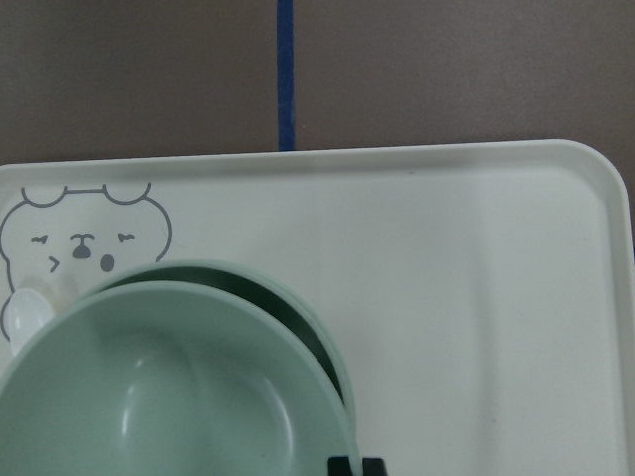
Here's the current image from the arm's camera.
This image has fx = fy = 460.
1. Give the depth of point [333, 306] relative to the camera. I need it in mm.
It's 256 mm away.
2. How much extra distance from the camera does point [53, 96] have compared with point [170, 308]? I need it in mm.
99 mm behind.
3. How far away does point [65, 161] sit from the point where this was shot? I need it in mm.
Roughly 288 mm.
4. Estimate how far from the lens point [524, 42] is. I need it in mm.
That's 262 mm.
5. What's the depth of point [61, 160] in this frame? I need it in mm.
Estimated at 288 mm.
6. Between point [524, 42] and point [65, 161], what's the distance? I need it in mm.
~284 mm
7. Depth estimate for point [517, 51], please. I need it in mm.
I'd say 262 mm.
